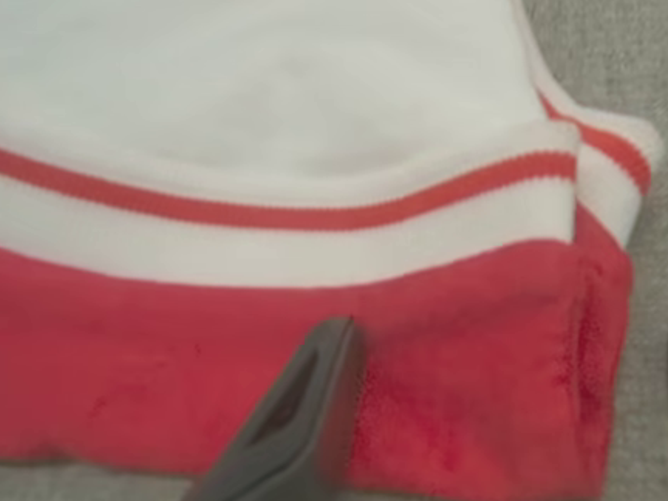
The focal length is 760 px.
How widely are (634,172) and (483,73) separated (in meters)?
0.03

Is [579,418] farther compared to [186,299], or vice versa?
[186,299]

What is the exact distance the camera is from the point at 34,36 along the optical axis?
0.14 metres

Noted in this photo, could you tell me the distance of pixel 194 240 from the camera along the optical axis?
4.44 inches

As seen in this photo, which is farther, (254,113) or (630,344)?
(254,113)

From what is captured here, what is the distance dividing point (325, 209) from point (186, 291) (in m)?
0.02

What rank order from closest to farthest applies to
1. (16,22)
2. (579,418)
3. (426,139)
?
(579,418), (426,139), (16,22)

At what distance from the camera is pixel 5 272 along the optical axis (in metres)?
0.12

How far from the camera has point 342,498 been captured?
3.81 inches

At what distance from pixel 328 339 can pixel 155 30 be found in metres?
0.07

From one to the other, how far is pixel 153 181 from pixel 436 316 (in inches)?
1.93

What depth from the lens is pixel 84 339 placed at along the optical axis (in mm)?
111

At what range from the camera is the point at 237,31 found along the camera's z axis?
13.6cm

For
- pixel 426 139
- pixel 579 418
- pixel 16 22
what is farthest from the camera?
pixel 16 22

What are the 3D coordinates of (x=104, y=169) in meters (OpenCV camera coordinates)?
(-0.033, -0.012, 0.121)

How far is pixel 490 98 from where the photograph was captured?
0.345ft

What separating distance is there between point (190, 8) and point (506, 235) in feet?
0.27

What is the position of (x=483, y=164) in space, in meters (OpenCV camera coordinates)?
(0.019, -0.011, 0.097)

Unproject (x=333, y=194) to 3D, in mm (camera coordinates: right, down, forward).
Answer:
(0, -8, 111)

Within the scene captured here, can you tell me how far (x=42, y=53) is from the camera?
0.14 meters

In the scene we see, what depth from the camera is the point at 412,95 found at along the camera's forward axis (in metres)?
0.11

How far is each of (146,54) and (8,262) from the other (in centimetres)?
4.2
